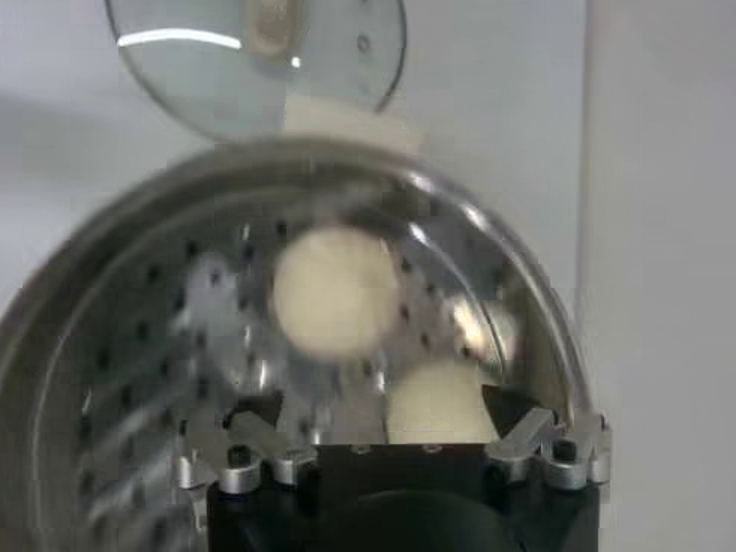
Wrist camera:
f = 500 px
Question: Check whether point x=263, y=455 lies at a greater depth than point x=589, y=248.
Answer: No.

Question: Point x=675, y=501 is how far from the camera? [centimeters]
Answer: 53.0 centimetres.

Question: Tell me the distance from the viewpoint to point x=209, y=209. [centimeters]
Answer: 28.4 centimetres.

